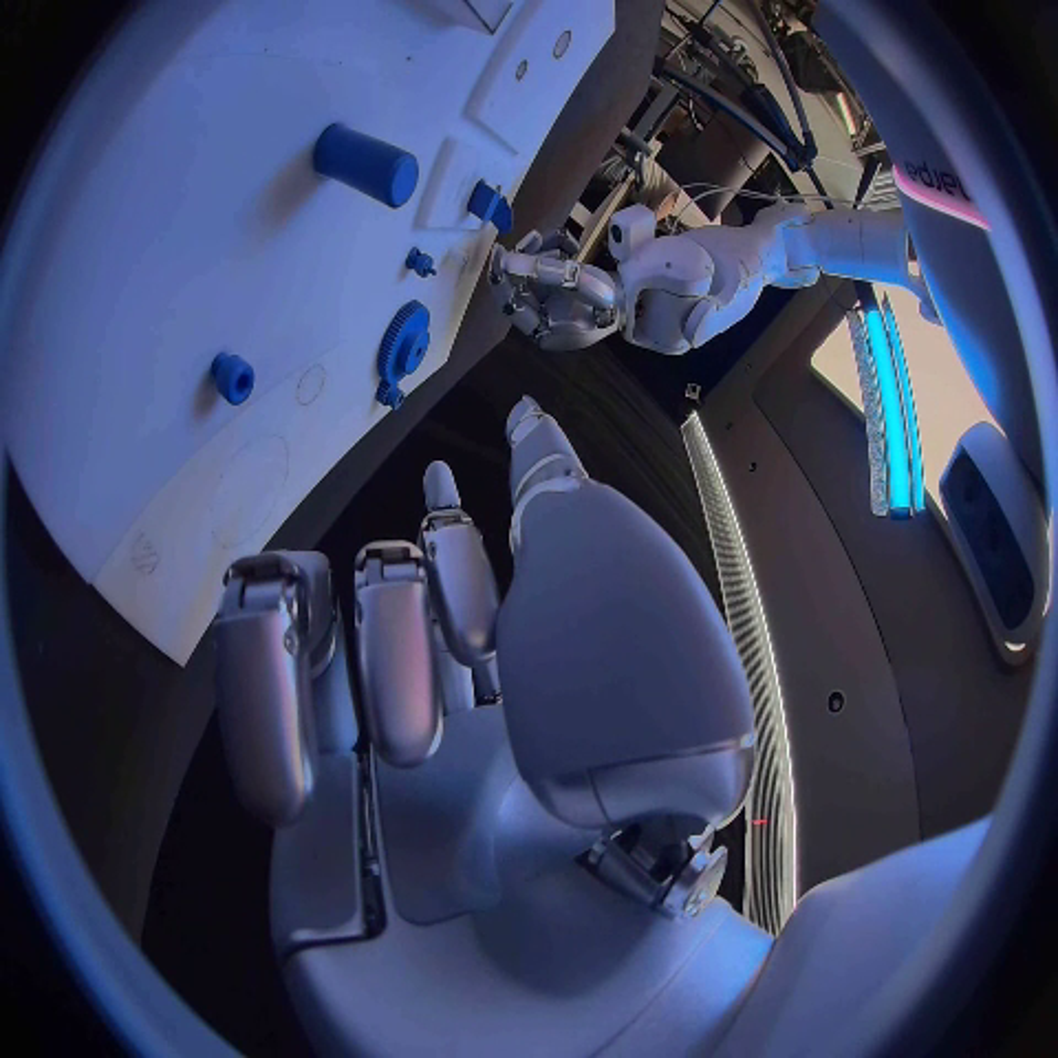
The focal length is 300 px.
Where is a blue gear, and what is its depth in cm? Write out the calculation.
Pixel: (406, 340)
Endpoints: (378, 399), (423, 305)
Size in the image = sqrt((423 - 378)^2 + (399 - 305)^2) = 104 px
True size: about 7.5 cm
Depth = focal length * true size / size in the image = 300 * 7.5 / 104 = 21.6 cm
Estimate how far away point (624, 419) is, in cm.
169.9
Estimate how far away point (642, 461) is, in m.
1.596
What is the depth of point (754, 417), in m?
1.781
